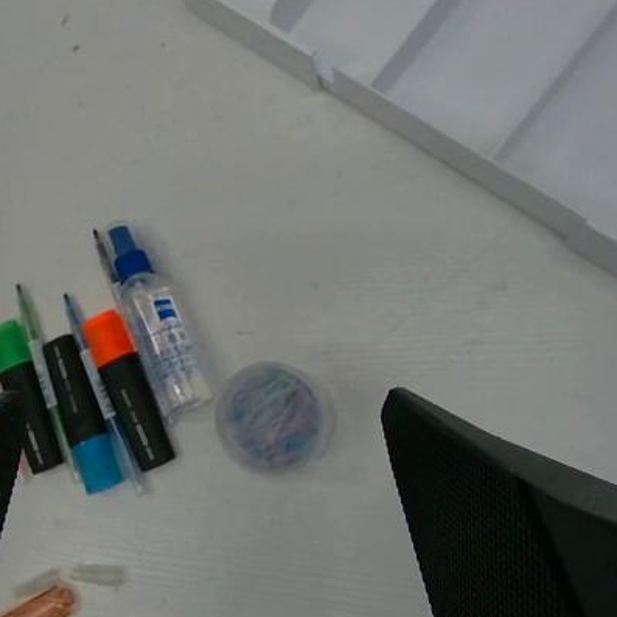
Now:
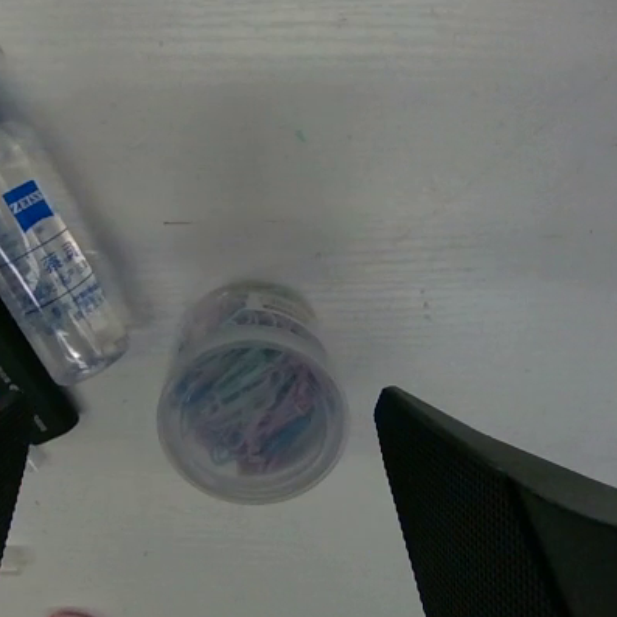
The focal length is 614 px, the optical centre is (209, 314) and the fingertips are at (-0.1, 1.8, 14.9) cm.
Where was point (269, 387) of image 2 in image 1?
[283, 405]
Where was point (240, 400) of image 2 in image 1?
[267, 413]
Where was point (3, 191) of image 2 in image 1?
[154, 301]
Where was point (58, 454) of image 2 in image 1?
[159, 487]
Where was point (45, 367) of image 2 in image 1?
[161, 412]
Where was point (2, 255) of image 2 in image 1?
[147, 334]
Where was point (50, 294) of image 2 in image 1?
[168, 354]
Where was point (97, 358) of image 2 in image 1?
[190, 400]
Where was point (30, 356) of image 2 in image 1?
[153, 406]
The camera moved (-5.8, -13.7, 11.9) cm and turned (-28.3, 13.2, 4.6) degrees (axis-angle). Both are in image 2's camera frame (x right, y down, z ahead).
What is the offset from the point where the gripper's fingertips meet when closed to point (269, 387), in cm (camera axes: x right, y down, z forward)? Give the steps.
Match in image 1: (283, 405)
Lens distortion: small
Corrected for the turn = (283, 405) rotated by (28.3, -13.2, -4.6) degrees = (133, 90)
Shift in y = 90 − 387 = -297 px
Pixels from centre = 90 − 314 = -224 px
Depth = (focal length × move down − pixels from centre × move ahead) ÷ shift = (614 × (-13.7) − (-224) × 11.9) ÷ (-297) = (-8411.8 − (-2665.6)) ÷ (-297) = -5746.2 ÷ (-297) = 19.3 cm
Right of the camera = (x − centre x) × depth ÷ focal length = (269 − 209) × 19.3 ÷ 614 = 1.9 cm
Down from the camera = (y − centre y) × depth ÷ focal length = (387 − 314) × 19.3 ÷ 614 = 2.3 cm
Offset = (right, down, depth) − fingertips = (1.9, 2.3, 19.3) − (-0.1, 1.8, 14.9) = (2.0, 0.5, 4.4) cm
Between the fingers? no
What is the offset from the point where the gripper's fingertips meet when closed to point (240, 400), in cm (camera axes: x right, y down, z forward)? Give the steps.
Match in image 1: (267, 413)
Lens distortion: small
Corrected for the turn = (267, 413) rotated by (28.3, -13.2, -4.6) degrees = (117, 100)
Shift in y = 100 − 400 = -300 px
Pixels from centre = 100 − 314 = -214 px
Depth = (focal length × move down − pixels from centre × move ahead) ÷ shift = (614 × (-13.7) − (-214) × 11.9) ÷ (-300) = (-8411.8 − (-2546.6)) ÷ (-300) = -5865.2 ÷ (-300) = 19.6 cm
Right of the camera = (x − centre x) × depth ÷ focal length = (240 − 209) × 19.6 ÷ 614 = 1.0 cm
Down from the camera = (y − centre y) × depth ÷ focal length = (400 − 314) × 19.6 ÷ 614 = 2.7 cm
Offset = (right, down, depth) − fingertips = (1.0, 2.7, 19.6) − (-0.1, 1.8, 14.9) = (1.1, 0.9, 4.7) cm
Between the fingers? no
